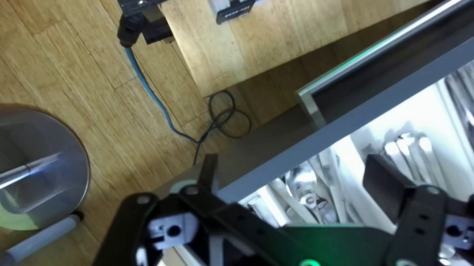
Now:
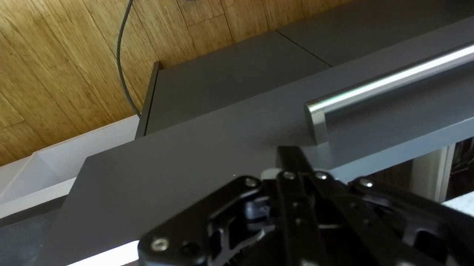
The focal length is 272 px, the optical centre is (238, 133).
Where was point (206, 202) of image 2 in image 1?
on the gripper
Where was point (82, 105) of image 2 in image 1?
hidden
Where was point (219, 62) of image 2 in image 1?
hidden
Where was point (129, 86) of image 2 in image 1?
hidden
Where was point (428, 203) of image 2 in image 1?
on the gripper
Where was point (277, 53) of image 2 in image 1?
hidden
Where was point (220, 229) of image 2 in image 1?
on the gripper
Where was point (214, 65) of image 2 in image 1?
hidden
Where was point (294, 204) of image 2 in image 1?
on the gripper
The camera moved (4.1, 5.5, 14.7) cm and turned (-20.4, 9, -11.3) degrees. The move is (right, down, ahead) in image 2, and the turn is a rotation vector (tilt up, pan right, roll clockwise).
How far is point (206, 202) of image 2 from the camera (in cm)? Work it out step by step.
Same point in image 1: it moves with the camera, so can't triangulate
Estimated depth: about 10.5 cm
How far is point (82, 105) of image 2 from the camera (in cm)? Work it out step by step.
Same point in image 1: hidden, so can't triangulate
Estimated depth: about 98.9 cm
